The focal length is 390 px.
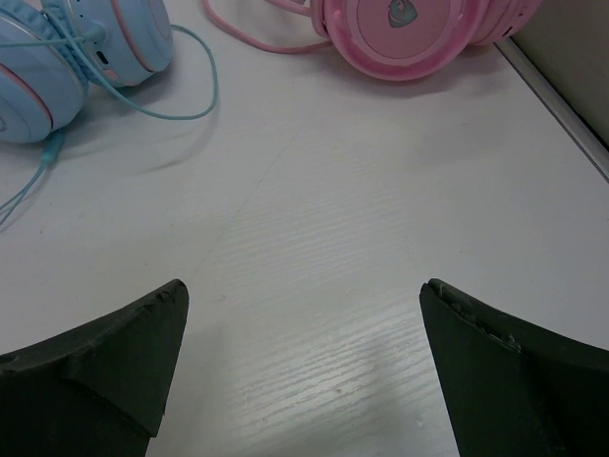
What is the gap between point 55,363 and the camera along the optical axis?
0.073 metres

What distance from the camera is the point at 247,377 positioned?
0.187m

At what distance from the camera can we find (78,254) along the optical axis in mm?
218

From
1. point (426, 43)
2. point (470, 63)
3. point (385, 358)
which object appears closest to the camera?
point (385, 358)

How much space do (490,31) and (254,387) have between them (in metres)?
0.259

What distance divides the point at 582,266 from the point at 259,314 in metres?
0.182

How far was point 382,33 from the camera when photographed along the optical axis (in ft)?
0.776

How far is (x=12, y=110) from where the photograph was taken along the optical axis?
209 mm

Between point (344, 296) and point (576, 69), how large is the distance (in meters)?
0.271

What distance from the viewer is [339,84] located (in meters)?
0.278

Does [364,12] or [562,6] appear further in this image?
[562,6]

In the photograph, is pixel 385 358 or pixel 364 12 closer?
pixel 385 358

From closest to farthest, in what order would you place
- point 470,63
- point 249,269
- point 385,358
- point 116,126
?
point 385,358
point 249,269
point 116,126
point 470,63

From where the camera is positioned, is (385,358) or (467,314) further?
(385,358)

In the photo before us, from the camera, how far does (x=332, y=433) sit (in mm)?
176

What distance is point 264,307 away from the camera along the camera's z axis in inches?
8.00

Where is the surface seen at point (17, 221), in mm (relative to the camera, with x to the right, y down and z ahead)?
(-169, -4, 227)

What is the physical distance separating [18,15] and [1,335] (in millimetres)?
164

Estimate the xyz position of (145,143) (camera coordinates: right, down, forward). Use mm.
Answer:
(-104, -55, 253)

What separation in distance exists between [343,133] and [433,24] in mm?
83

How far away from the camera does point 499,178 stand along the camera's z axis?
0.240m

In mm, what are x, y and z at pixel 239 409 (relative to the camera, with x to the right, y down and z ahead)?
(-31, 85, 181)
